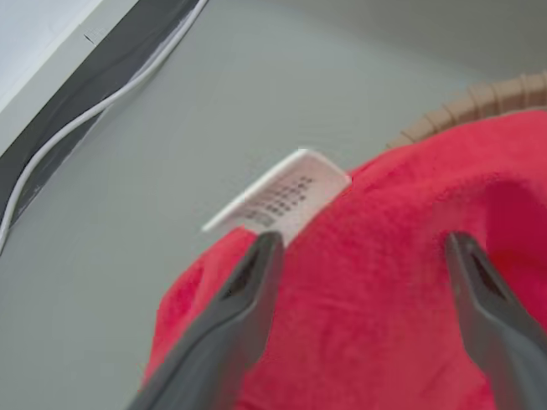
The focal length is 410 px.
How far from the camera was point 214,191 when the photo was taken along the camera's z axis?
1.055 feet

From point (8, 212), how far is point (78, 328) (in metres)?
0.142

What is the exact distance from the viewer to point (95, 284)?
0.320 meters

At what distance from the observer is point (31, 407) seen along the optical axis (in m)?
0.292

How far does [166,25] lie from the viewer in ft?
1.394

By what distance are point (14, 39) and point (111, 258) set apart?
0.193 meters

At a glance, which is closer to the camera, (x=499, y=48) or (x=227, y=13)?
(x=499, y=48)

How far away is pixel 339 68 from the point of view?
33.6 cm

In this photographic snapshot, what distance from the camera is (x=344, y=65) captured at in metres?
0.335

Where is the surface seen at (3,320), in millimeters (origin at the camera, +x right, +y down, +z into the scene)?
(-200, 87, 336)

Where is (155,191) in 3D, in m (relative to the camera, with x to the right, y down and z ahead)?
(-0.090, -0.010, 0.342)

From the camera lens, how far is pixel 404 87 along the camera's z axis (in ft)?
0.998

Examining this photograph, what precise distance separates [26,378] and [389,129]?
30.9cm

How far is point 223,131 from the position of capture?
1.138ft

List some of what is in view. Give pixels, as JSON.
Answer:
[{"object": "red clothing", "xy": [528, 211]}, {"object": "white cable", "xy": [8, 211]}, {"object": "white label", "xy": [281, 195]}]

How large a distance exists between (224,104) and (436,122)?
10.00 inches

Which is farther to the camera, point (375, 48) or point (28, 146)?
point (28, 146)
